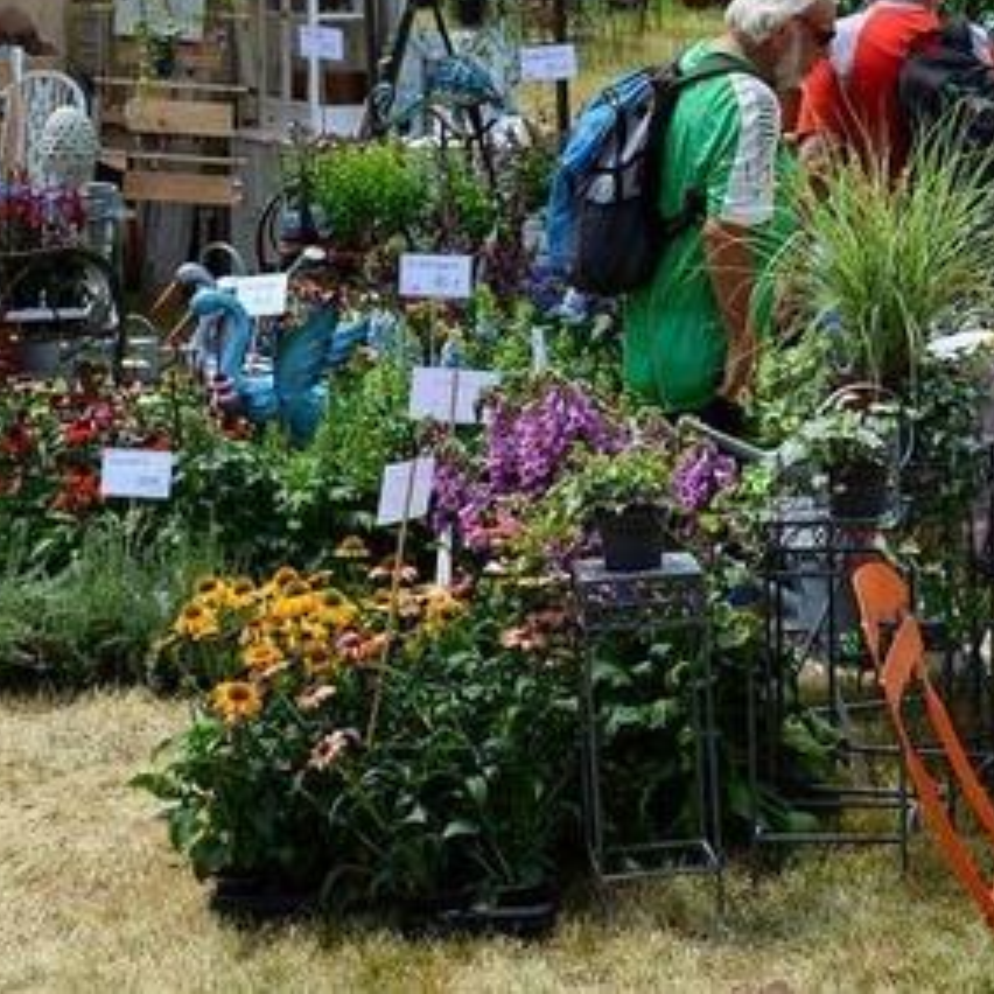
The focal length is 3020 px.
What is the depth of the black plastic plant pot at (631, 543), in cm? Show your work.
Edge pixels: (597, 537), (666, 537)
Real size ≈ 12.3 cm
Size in the image = 666 − 597 = 69 px
Depth = focal length × real size / size in the image = 3020 × 12.3 / 69 = 538.3 cm
